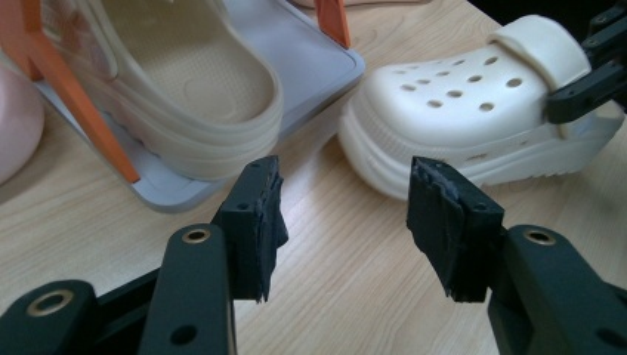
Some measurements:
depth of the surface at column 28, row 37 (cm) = 14.8
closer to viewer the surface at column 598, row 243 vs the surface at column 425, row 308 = surface at column 425, row 308
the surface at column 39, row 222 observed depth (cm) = 18.6
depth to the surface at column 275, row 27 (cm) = 31.9
